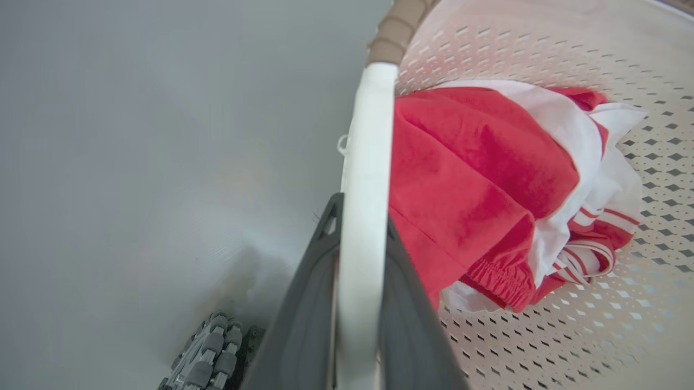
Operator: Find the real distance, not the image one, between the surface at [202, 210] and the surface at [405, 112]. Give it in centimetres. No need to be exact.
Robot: About 32 centimetres
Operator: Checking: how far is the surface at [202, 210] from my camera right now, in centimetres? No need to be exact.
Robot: About 36 centimetres
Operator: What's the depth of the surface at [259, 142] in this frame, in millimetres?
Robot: About 354 millimetres
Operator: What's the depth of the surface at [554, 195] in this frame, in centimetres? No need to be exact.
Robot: About 15 centimetres
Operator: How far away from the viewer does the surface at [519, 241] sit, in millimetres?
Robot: About 142 millimetres
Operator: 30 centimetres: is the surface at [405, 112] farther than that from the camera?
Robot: Nope
